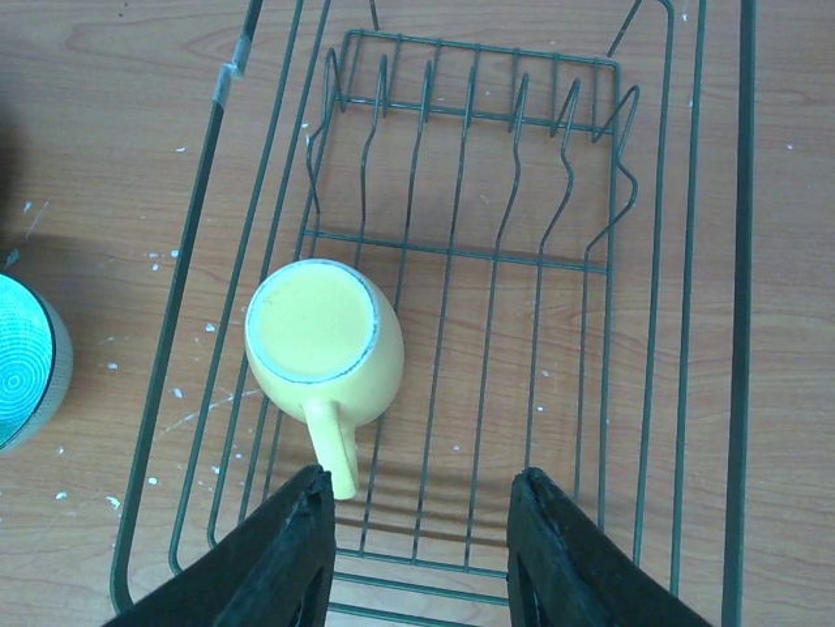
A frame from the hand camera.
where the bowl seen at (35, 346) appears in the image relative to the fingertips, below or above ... above
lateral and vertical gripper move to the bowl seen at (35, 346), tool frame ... 247 mm left, then 96 mm down
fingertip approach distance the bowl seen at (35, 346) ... 201 mm
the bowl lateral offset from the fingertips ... 247 mm left
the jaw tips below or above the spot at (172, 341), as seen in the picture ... below
